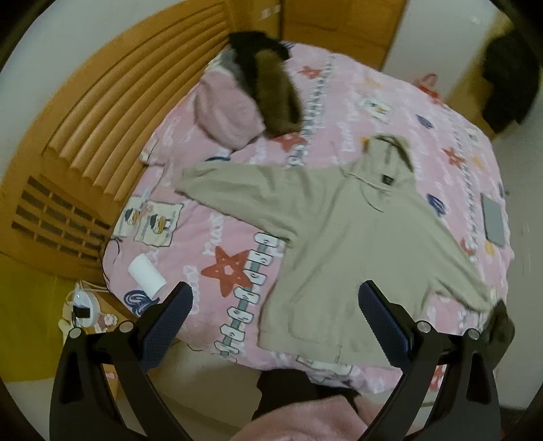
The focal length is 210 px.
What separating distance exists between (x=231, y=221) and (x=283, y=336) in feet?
1.283

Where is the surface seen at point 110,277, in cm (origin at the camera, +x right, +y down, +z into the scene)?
(-56.7, 18.5, 55.0)

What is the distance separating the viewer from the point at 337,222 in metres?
0.667

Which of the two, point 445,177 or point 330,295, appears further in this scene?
point 445,177

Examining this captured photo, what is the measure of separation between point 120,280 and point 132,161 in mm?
464

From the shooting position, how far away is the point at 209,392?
0.844m

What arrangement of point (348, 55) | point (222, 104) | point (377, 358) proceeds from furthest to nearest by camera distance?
point (348, 55) → point (222, 104) → point (377, 358)

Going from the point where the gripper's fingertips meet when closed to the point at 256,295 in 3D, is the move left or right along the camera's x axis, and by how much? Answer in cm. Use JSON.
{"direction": "left", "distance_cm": 5.0}

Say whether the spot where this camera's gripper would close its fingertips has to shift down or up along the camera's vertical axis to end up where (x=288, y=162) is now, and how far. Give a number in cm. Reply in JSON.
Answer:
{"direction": "up", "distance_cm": 25.9}

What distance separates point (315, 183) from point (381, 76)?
1.040m

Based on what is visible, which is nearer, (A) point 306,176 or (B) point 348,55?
(A) point 306,176

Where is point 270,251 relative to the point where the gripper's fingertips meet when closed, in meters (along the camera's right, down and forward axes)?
(-0.008, 0.047, 0.507)

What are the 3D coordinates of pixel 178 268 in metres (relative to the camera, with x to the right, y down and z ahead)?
(-0.300, 0.140, 0.606)

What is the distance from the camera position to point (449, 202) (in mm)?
707

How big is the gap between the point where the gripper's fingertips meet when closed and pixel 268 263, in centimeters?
50.2

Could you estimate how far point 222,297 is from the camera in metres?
0.586

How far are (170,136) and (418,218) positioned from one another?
3.377 ft

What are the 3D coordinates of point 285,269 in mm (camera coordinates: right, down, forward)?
(37, 135, 616)

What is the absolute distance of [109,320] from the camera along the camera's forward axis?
50.2 centimetres

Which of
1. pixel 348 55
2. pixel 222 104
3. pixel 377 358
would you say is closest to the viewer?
pixel 377 358

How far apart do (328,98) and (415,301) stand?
0.965m

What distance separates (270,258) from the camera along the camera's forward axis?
631mm

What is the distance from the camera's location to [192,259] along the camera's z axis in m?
0.620

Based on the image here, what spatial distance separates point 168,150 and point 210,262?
0.462m

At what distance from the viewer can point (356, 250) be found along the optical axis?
0.638m

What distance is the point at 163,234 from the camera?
0.634 metres
